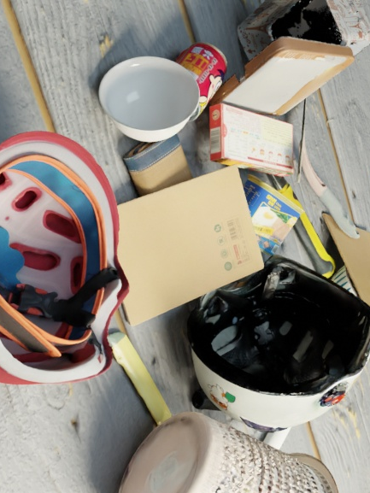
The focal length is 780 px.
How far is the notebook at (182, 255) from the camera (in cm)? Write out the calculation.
Opposite edges: (120, 266), (251, 220)
Real size ≈ 17.5 cm
Size in the image = √((251 - 120)² + (266 - 220)²) = 139 px
Distance from the camera = focal length × real size / size in the image = 780 × 17.5 / 139 = 98.2 cm
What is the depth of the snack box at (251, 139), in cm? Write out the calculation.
Opposite edges: (209, 130), (294, 148)
Real size ≈ 12.2 cm
Size in the image = √((294 - 209)² + (148 - 130)²) = 87 px
Distance from the camera = focal length × real size / size in the image = 780 × 12.2 / 87 = 109.4 cm
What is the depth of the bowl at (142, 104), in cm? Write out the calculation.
Opposite edges: (98, 99), (199, 99)
Real size ≈ 12.2 cm
Size in the image = 199 - 98 = 101 px
Distance from the camera = focal length × real size / size in the image = 780 × 12.2 / 101 = 94.2 cm
